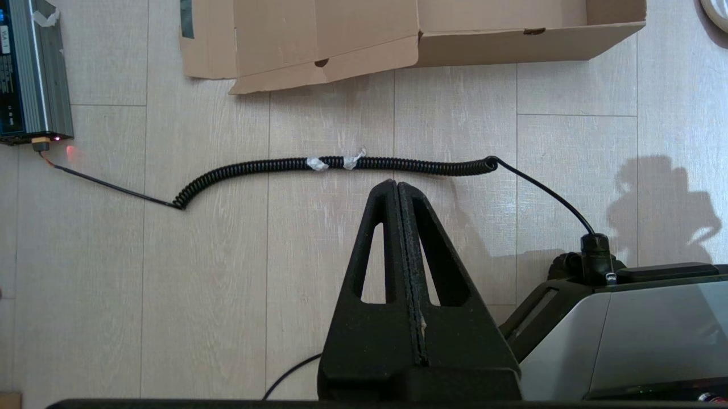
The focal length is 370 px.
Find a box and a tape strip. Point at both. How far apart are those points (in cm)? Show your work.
Box: at (281, 44), depth ~ 60.6 cm
Tape strip: at (317, 165), depth ~ 60.9 cm
Gap across the image ~ 20.8 cm
Depth gap = 60.9 - 60.6 = 0.3 cm
Total distance = sqrt(gap across the image**2 + depth gap**2) = sqrt(20.8**2 + 0.3**2) = 20.8 cm
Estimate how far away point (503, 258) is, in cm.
62.6
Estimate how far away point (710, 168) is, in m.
0.630
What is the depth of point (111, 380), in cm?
62.5
